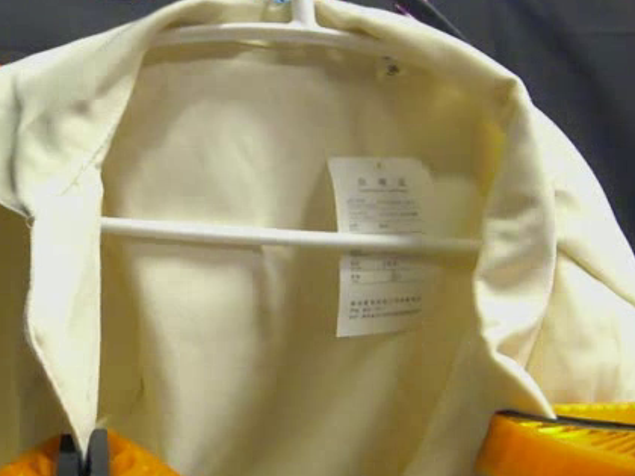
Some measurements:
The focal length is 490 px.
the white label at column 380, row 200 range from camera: 221 millimeters
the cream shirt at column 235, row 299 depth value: 201 millimeters
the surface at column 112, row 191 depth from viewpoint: 181 millimeters
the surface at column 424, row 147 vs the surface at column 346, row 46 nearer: the surface at column 346, row 46
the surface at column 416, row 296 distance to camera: 228 millimeters
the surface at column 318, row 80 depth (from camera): 211 millimeters
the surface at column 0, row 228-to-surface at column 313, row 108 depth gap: 56 millimeters
